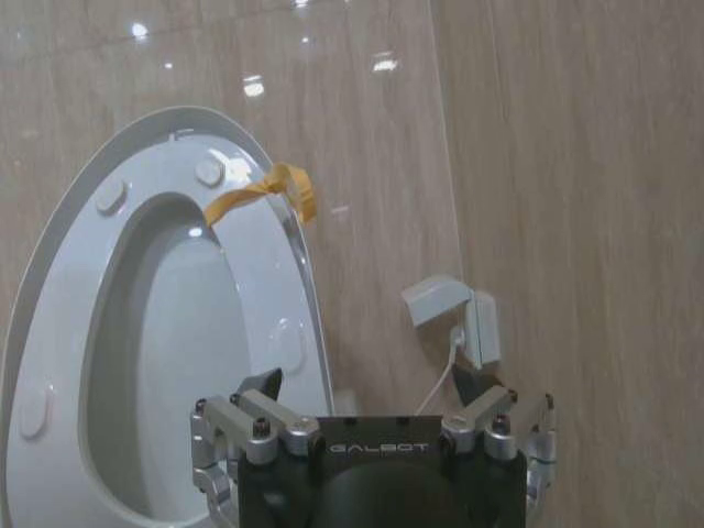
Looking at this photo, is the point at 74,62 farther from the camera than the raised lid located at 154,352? yes
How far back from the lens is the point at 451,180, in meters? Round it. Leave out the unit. 0.74
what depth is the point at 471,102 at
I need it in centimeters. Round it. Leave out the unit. 62
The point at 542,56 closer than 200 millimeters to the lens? no
